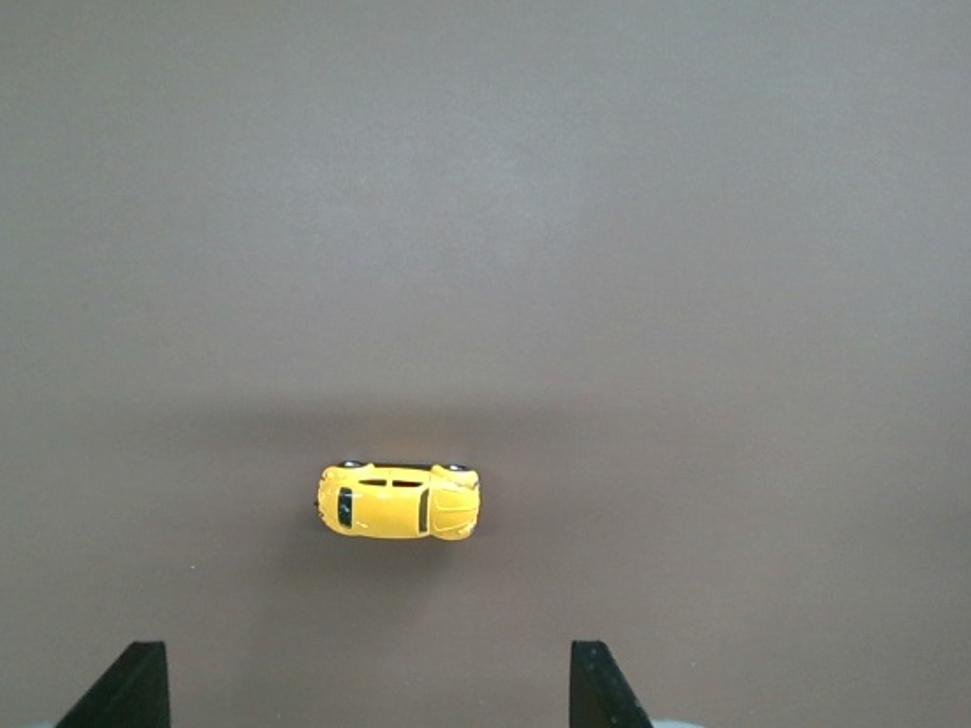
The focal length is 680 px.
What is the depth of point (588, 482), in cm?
46.3
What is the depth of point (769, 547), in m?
0.473
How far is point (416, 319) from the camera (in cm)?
44.4
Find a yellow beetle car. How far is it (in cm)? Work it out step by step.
Position in the image: (366, 500)
Opposite edges: (317, 498), (479, 503)
Apparent size = √((479 − 317)² + (503 − 498)²) = 162 px
Physical size ≈ 10.3 cm
Distance from the camera = focal length × physical size ÷ apparent size = 680 × 10.3 ÷ 162 = 43.2 cm
